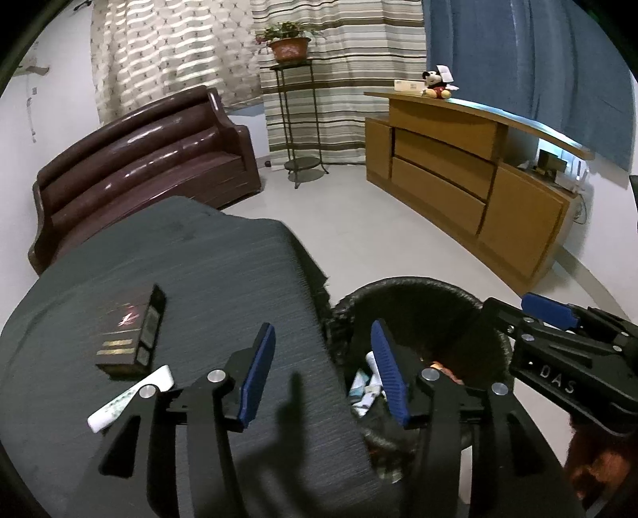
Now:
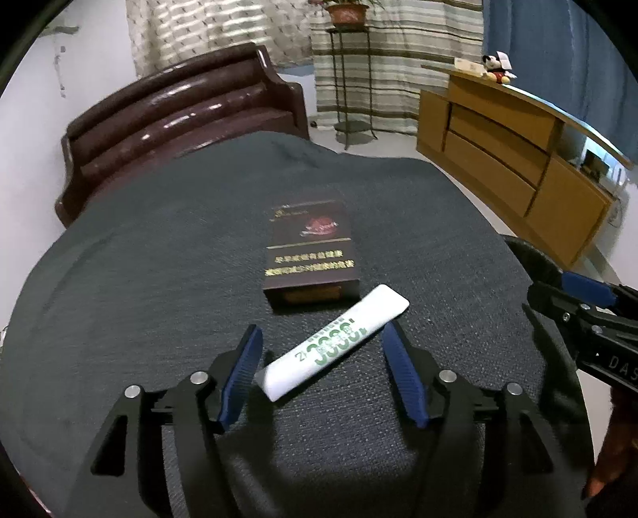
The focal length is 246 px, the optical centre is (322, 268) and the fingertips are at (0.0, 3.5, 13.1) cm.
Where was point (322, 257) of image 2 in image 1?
[122, 343]
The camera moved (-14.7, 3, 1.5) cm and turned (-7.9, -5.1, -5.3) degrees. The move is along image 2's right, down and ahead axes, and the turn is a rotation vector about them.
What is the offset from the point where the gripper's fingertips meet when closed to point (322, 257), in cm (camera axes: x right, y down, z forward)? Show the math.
In image 1: (122, 343)
Lens distortion: too large to triangulate
Depth ≈ 14.2 cm
Right of the camera = (x − centre x) × depth ÷ focal length = (322 − 322) × 14.2 ÷ 246 = 0.0 cm
Down from the camera = (y − centre y) × depth ÷ focal length = (257 − 268) × 14.2 ÷ 246 = -0.6 cm
Offset = (right, down, depth) − fingertips = (0.0, -0.6, 14.2) − (0.0, 3.5, 13.1) = (0.0, -4.1, 1.1) cm
Between the fingers? no
